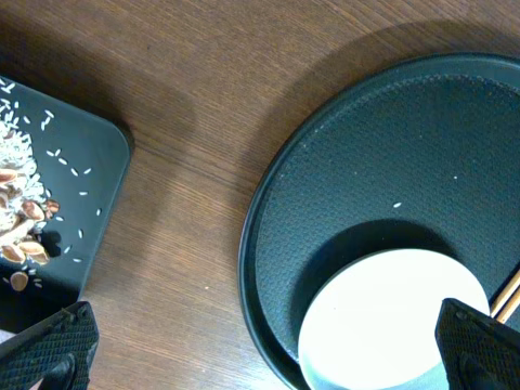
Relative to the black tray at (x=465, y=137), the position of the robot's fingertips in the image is lower.
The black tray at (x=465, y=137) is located 29 centimeters from the end effector's fingertips.
